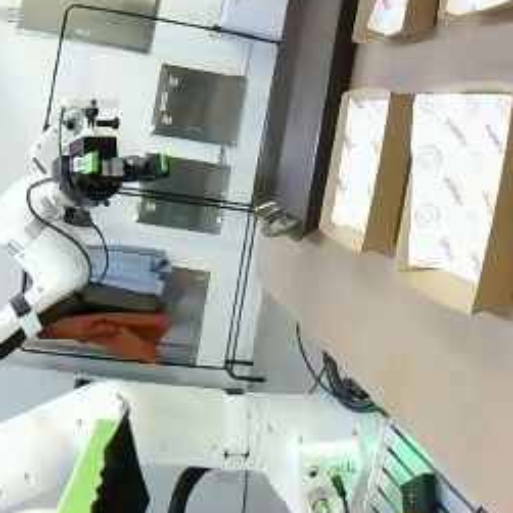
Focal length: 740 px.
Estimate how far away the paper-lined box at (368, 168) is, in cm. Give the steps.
Physical span: about 14.7 cm
Endpoints: (354, 250), (382, 91)
Span in pixels = sqrt((382 - 354)^2 + (250 - 91)^2) = 161 px
Distance = focal length * physical span / span in pixels = 740 * 14.7 / 161 = 67.6 cm
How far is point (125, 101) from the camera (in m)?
4.001
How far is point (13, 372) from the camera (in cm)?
389.9
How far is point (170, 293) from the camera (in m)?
4.149
